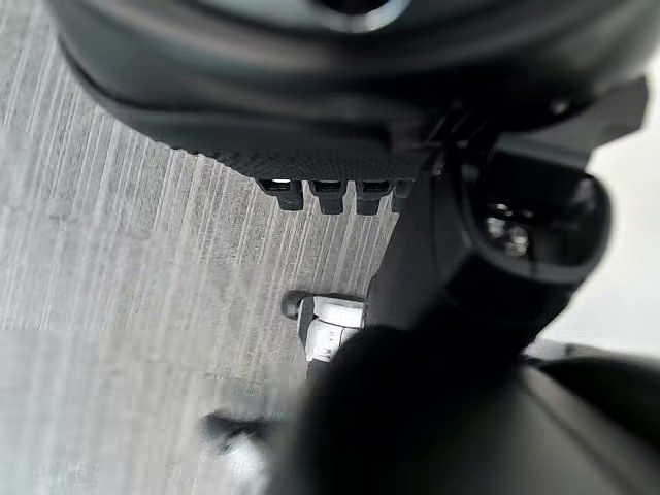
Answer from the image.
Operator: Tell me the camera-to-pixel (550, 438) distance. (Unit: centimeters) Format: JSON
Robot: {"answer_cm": 4.8}
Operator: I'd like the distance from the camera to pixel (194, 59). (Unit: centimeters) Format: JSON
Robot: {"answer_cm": 4.4}
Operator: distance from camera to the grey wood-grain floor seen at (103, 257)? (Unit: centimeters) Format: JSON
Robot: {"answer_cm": 59.4}
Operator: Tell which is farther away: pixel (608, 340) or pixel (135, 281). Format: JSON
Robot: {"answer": "pixel (135, 281)"}
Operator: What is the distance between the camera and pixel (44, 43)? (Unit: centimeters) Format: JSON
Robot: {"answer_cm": 56.0}
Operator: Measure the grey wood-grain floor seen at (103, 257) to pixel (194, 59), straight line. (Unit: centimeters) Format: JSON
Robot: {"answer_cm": 70.5}
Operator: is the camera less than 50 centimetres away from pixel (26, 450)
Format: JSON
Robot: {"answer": false}
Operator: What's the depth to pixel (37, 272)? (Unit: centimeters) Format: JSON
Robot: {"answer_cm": 59.4}
